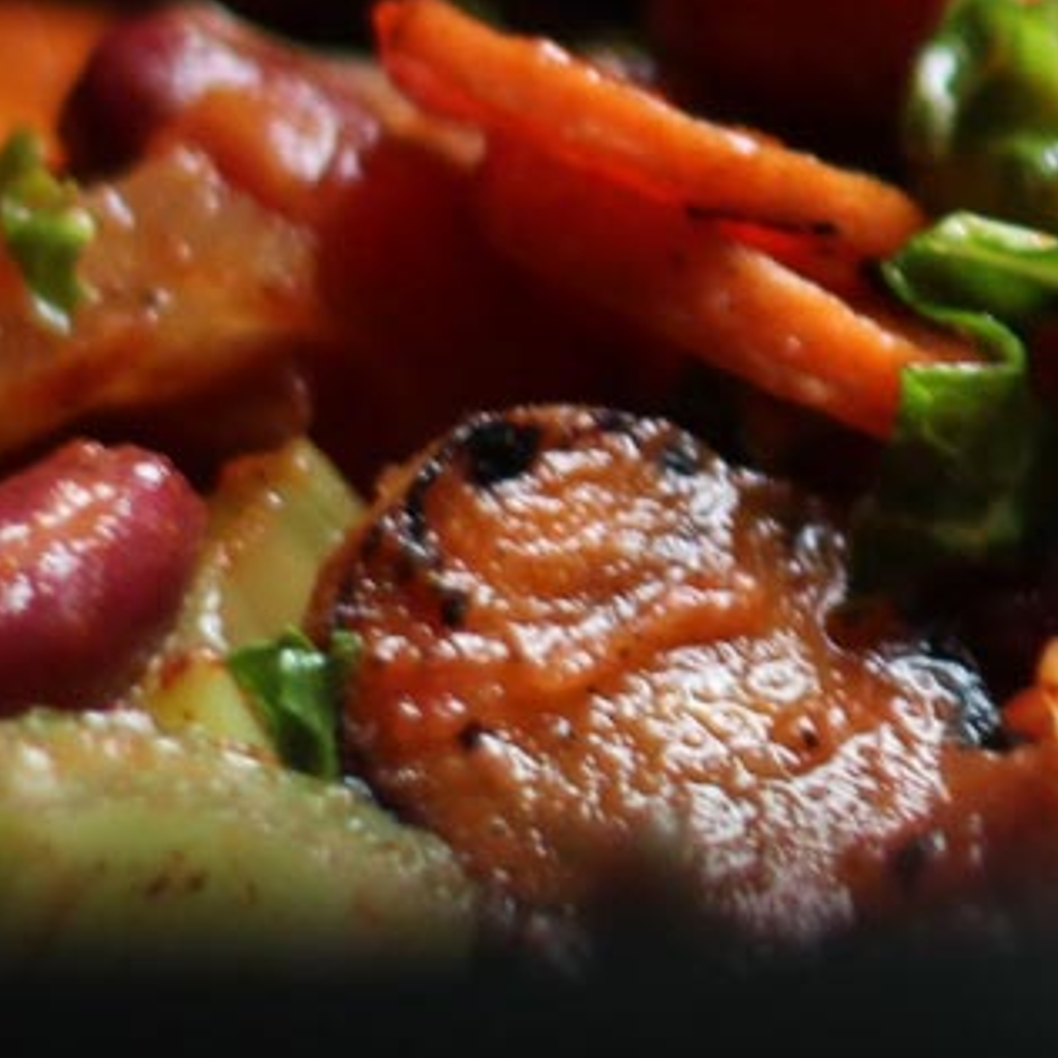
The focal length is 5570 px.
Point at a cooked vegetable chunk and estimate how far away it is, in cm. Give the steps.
Position in the image: (637, 674)
Edges: (363, 537), (932, 832)
Span in pixels = sqrt((932 - 363)^2 + (832 - 537)^2) = 641 px
Actual span: about 1.9 cm
Distance = focal length * actual span / span in pixels = 5570 * 1.9 / 641 = 16.5 cm
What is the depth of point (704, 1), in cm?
18.4
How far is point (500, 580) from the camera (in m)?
0.17
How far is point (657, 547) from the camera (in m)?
0.17
